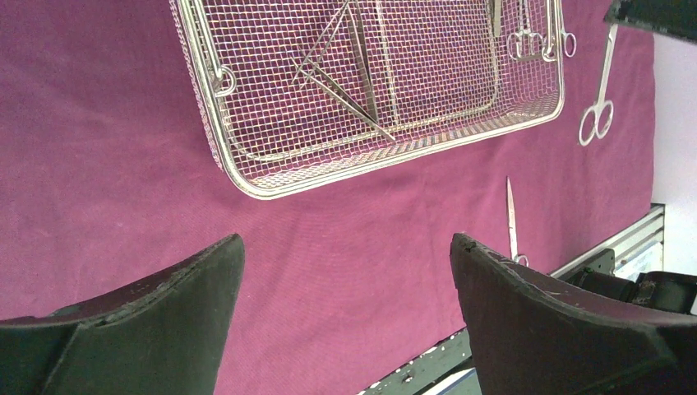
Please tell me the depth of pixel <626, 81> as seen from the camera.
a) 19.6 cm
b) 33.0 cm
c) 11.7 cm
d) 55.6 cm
d
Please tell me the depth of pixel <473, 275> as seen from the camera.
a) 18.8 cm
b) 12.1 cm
b
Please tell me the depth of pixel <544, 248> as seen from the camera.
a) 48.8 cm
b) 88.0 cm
a
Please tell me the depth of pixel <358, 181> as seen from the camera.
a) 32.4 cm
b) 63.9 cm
a
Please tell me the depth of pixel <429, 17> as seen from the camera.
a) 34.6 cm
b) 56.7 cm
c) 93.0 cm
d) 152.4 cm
a
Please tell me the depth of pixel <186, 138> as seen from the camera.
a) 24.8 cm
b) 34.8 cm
a
